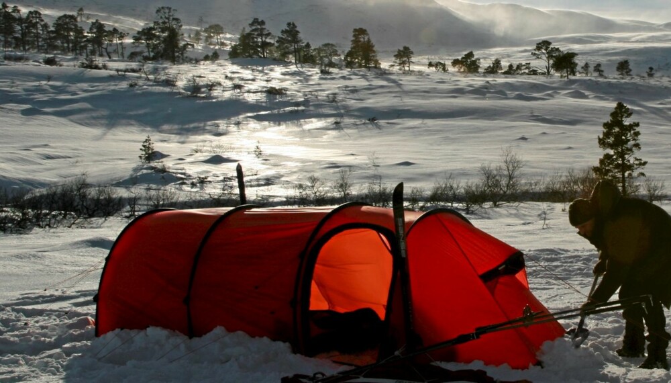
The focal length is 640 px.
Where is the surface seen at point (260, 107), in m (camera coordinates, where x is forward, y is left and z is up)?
(36.34, 4.31, 4.77)

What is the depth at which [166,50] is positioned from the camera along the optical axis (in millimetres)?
55938

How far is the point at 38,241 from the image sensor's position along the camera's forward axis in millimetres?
11172

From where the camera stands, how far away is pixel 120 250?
21.5 ft

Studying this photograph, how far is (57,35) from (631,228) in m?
66.9

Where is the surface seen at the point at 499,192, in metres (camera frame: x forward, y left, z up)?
(18.42, -4.75, -0.03)

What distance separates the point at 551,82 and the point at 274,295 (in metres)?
43.8

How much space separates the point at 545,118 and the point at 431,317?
30986 mm

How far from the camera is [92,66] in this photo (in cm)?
4203

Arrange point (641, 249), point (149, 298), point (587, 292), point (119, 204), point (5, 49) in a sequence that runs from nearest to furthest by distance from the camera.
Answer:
point (641, 249), point (149, 298), point (587, 292), point (119, 204), point (5, 49)

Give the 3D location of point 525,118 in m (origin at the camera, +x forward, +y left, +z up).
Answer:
(34.59, -10.35, 3.96)

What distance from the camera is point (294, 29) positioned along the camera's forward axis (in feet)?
192

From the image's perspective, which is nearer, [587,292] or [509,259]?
[509,259]

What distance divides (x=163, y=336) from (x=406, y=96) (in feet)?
114

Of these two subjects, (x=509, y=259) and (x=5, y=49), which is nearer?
(x=509, y=259)

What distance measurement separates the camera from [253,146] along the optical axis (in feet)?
93.5

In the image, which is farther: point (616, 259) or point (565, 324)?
point (565, 324)

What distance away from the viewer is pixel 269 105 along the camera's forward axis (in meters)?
36.9

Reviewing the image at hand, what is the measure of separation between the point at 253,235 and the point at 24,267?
4.77 meters

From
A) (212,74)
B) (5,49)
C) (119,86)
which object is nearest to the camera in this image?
(119,86)

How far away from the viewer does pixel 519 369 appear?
17.4 ft

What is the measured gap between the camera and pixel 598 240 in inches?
209

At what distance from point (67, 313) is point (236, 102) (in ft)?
102
